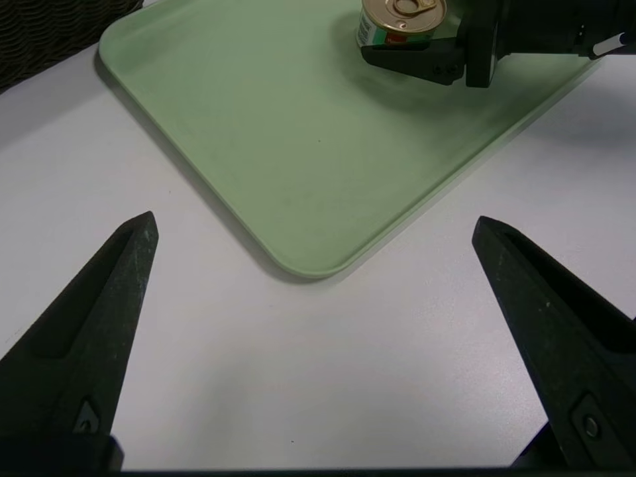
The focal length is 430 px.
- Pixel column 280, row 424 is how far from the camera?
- About 24 cm.
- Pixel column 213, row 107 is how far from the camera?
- About 32 cm.
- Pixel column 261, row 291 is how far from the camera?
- About 27 cm.
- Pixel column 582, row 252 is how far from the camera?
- About 31 cm.
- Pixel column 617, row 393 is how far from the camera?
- About 7 cm.
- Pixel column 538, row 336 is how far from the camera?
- About 10 cm.
